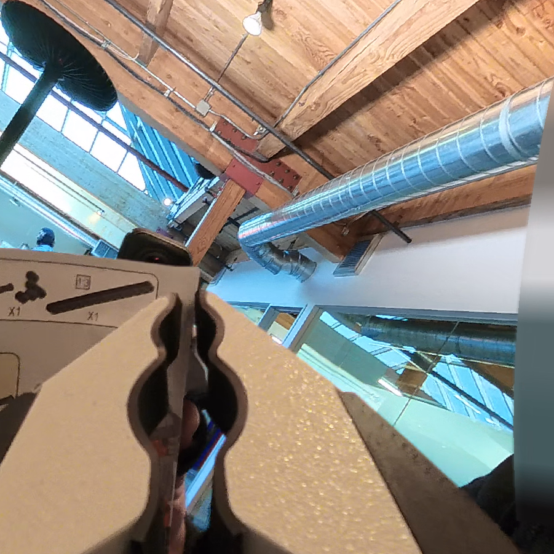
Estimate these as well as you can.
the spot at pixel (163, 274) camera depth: 14.3 centimetres
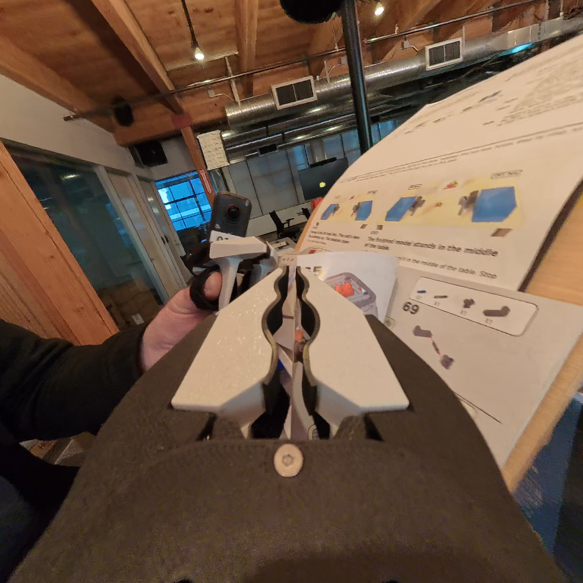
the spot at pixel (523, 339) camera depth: 12.0 centimetres
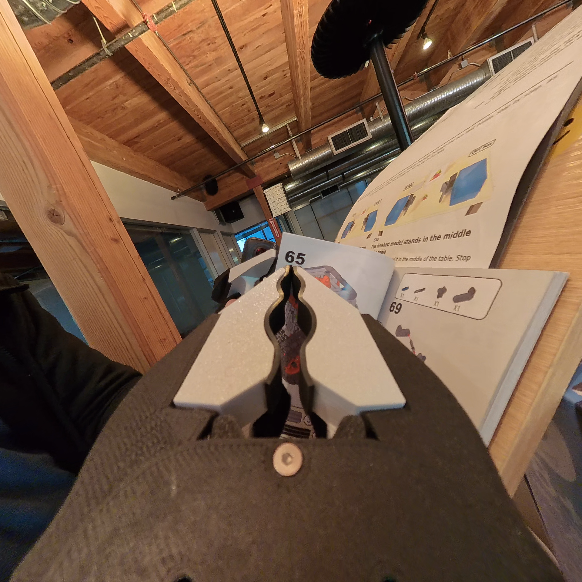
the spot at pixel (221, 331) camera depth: 8.6 centimetres
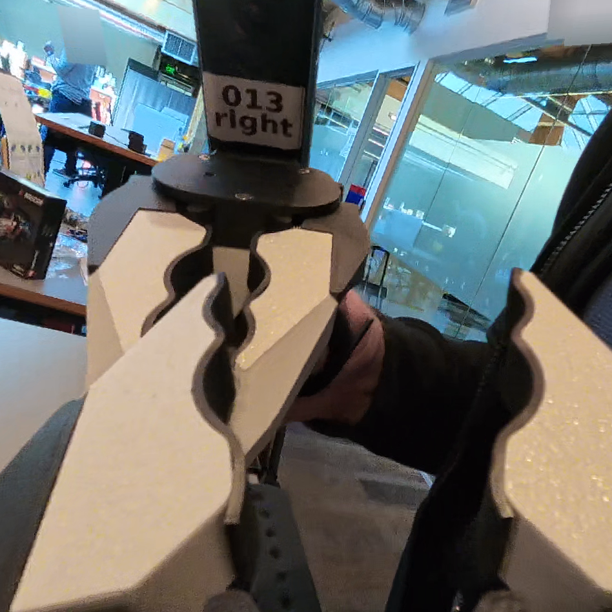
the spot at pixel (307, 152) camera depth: 23.8 centimetres
